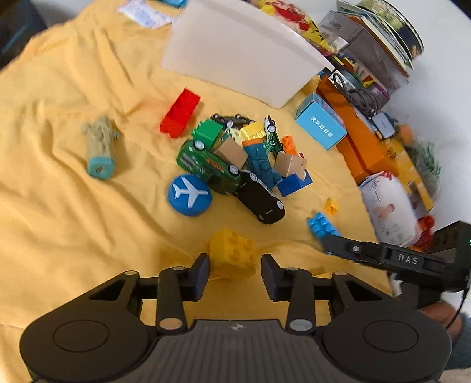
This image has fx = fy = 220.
- Turn the picture upside down. Is the red brick seen at [179, 113] now to the right or left of the teal-ended toy?
= left
- Seen from the camera, in which direction would pushing the aeroplane disc sideways never bring it nearer to the teal-ended toy: left or right?
= right
- Would turning the camera left reduce the error in centring the yellow cloth seen at [73, 206]?
= yes
- If the blue box seen at [321, 125] is the target, which direction of camera turn would correct the aim, left or right?
= right
